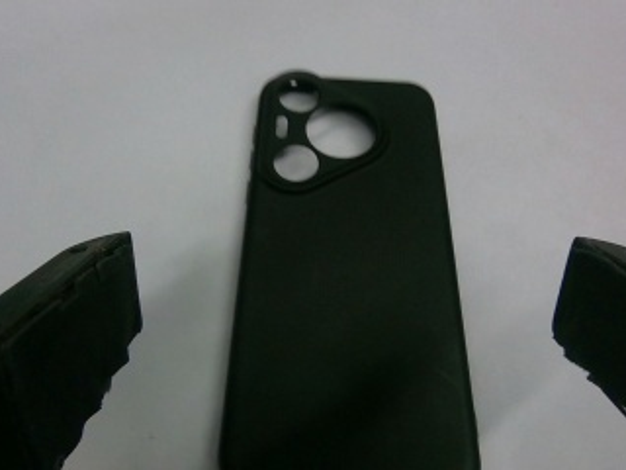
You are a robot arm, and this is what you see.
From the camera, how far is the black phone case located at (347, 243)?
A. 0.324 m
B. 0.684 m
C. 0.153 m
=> C
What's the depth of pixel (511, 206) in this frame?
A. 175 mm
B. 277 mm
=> A
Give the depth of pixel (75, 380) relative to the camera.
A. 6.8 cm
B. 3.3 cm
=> A
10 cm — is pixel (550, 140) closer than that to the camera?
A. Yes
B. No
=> B
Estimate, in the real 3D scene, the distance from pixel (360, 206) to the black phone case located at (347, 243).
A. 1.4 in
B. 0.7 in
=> B
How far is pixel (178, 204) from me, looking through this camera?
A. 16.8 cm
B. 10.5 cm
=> A
